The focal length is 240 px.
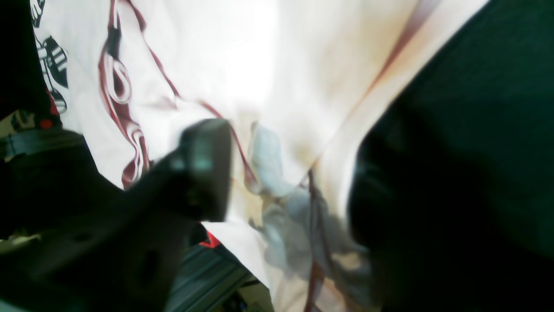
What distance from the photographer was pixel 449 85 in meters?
0.066

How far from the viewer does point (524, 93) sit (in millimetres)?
58

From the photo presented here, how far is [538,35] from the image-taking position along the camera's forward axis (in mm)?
56

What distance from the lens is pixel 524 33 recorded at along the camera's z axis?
0.057m

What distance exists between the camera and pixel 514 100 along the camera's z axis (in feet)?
0.195

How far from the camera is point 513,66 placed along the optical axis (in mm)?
58
